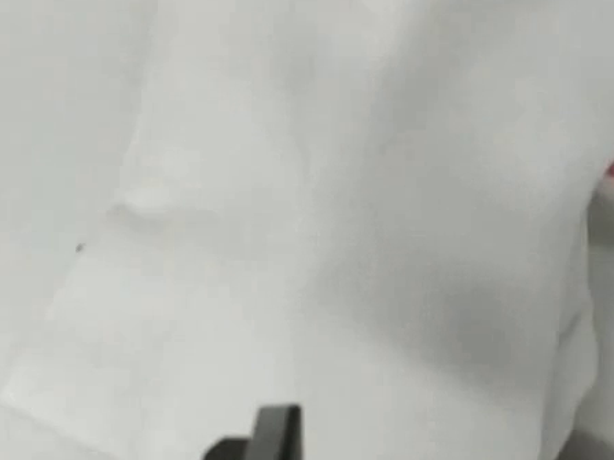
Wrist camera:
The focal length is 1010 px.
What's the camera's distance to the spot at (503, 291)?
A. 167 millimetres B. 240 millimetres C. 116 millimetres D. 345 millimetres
B. 240 millimetres
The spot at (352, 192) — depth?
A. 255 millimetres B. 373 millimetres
A. 255 millimetres
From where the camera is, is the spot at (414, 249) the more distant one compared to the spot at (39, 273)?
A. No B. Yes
A. No
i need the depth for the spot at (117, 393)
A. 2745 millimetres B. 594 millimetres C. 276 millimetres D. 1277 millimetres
C. 276 millimetres
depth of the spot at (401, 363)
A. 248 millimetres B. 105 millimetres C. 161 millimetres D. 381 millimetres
A. 248 millimetres
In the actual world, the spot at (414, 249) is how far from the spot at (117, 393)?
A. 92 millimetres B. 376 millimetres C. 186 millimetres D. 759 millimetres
A. 92 millimetres
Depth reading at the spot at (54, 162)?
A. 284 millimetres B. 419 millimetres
A. 284 millimetres
